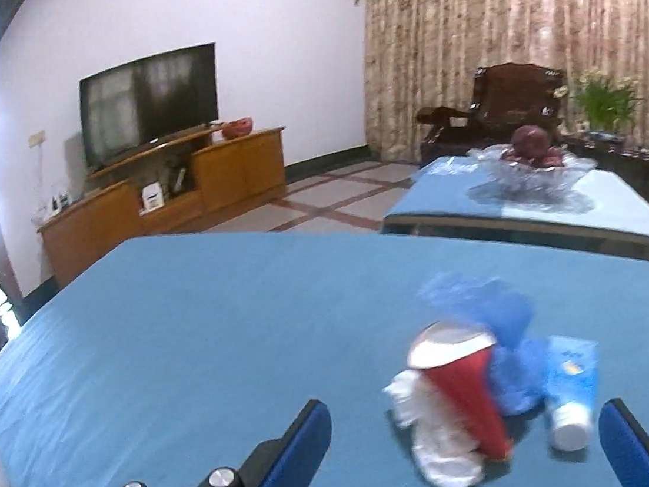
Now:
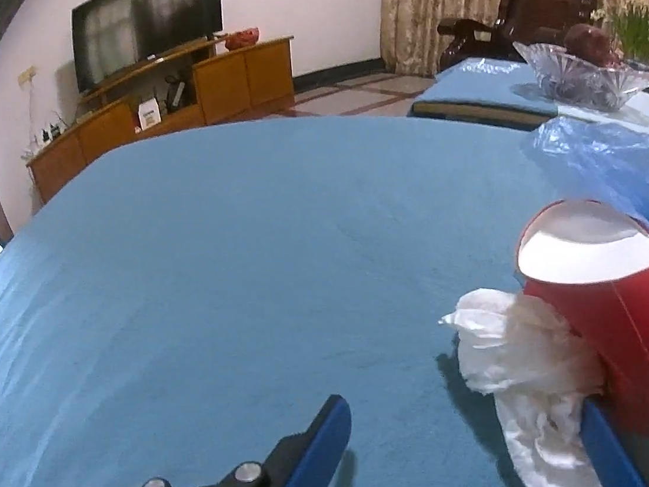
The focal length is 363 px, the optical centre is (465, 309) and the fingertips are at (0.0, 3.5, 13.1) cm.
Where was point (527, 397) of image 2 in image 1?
[421, 427]
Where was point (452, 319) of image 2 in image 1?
[389, 388]
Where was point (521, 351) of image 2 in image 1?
[416, 406]
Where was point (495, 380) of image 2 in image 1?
[405, 419]
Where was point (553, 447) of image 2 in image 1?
[441, 454]
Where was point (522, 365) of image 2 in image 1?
[417, 414]
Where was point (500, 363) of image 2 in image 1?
[407, 410]
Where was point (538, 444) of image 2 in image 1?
[431, 453]
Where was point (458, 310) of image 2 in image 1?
[392, 383]
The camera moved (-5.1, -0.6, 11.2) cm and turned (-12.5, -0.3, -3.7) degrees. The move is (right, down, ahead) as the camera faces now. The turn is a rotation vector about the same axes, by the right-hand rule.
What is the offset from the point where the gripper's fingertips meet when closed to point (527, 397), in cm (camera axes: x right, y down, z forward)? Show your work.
Same point in image 1: (421, 427)
Lens distortion: small
Without the rotation = (421, 427) rotated by (12.5, 0.3, 3.7) degrees = (420, 341)
Disparity in x = 420 - 527 = -107 px
Pixels from centre = 420 - 465 = -45 px
Depth = (focal length · move right - pixels from centre · move ahead) / disparity = (363 · (-5.1) - (-45) · 11.2) / (-107) = (-1851.3 - (-504)) / (-107) = -1347.3 / (-107) = 12.6 cm
Right of the camera ≈ 2.2 cm
Down from the camera ≈ 3.2 cm
From the fingertips = (right, down, depth) - fingertips = (2.2, 3.2, 12.6) - (0.0, 3.5, 13.1) = (2.2, -0.3, -0.5) cm
If I closed now, would that point be between the fingertips? maybe
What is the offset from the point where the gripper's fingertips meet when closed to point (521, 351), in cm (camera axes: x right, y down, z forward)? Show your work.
Same point in image 1: (416, 406)
Lens distortion: small
Without the rotation = (416, 406) rotated by (12.5, 0.3, 3.7) degrees = (416, 321)
Disparity in x = 416 - 521 = -105 px
Pixels from centre = 416 - 465 = -49 px
Depth = (focal length · move right - pixels from centre · move ahead) / disparity = (363 · (-5.1) - (-49) · 11.2) / (-105) = (-1851.3 - (-548.8)) / (-105) = -1302.5 / (-105) = 12.4 cm
Right of the camera = (x - centre x) · depth / focal length = (521 - 465) · 12.4 / 363 = 1.9 cm
Down from the camera = (y - centre y) · depth / focal length = (351 - 309) · 12.4 / 363 = 1.4 cm
From the fingertips = (right, down, depth) - fingertips = (1.9, 1.4, 12.4) - (0.0, 3.5, 13.1) = (1.9, -2.1, -0.7) cm
If I closed now, would that point be between the fingertips? no
